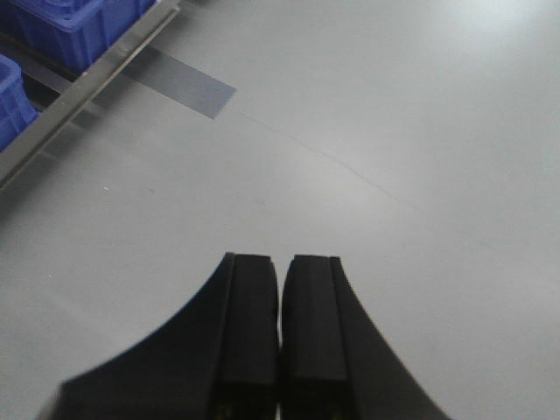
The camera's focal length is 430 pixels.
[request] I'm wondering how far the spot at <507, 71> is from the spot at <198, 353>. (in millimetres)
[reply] 1821
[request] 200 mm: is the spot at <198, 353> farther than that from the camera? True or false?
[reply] False
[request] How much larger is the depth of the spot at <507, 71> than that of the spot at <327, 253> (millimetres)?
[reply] 468
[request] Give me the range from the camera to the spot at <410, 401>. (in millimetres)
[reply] 77
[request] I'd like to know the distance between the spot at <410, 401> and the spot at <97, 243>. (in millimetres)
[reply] 1103
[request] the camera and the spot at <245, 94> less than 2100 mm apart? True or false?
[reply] True
